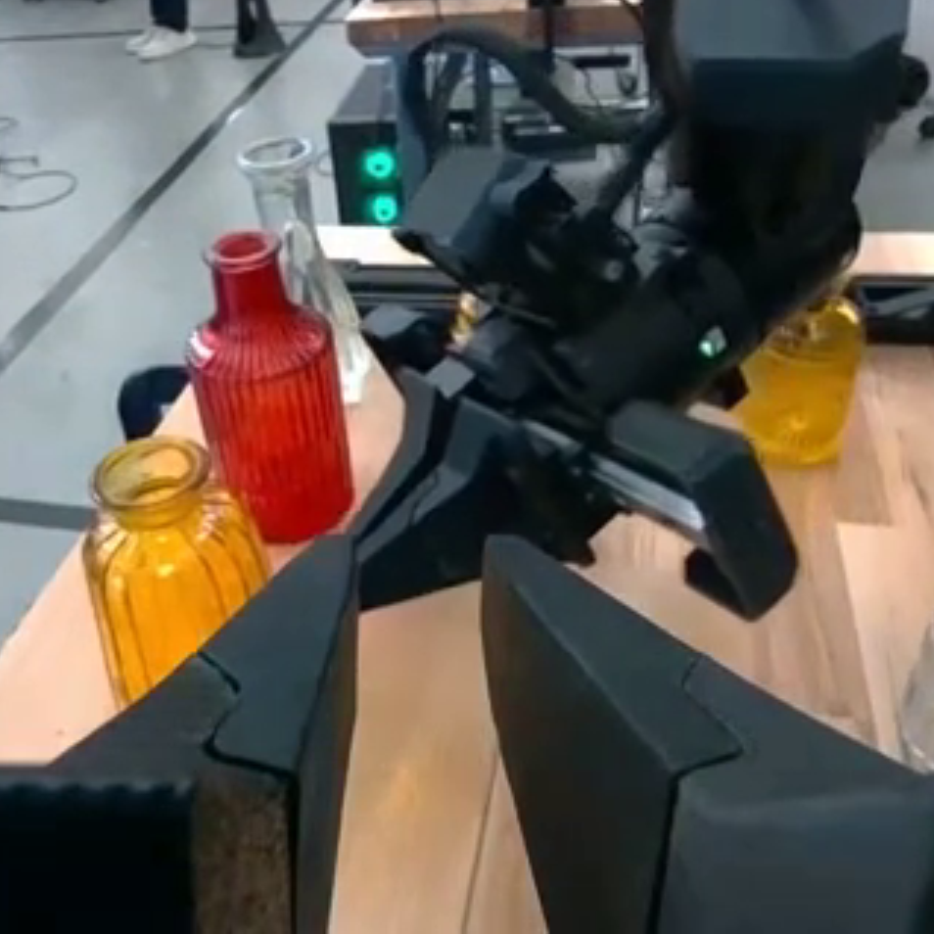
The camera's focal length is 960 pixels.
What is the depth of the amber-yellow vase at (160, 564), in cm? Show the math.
Real size ≈ 5.2 cm
Opposite edges: (90, 582), (258, 540)
Size in pixels = √((258 − 90)² + (582 − 540)²) = 173 px
Depth = focal length × real size ÷ size in pixels = 960 × 5.2 ÷ 173 = 28.9 cm
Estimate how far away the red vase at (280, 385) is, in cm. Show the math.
Real size ≈ 5.4 cm
Opposite edges: (199, 397), (335, 377)
Size in pixels = √((335 − 199)² + (397 − 377)²) = 137 px
Depth = focal length × real size ÷ size in pixels = 960 × 5.4 ÷ 137 = 37.8 cm
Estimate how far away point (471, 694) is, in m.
0.335
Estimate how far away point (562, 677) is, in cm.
7.6
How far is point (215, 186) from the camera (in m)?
3.497
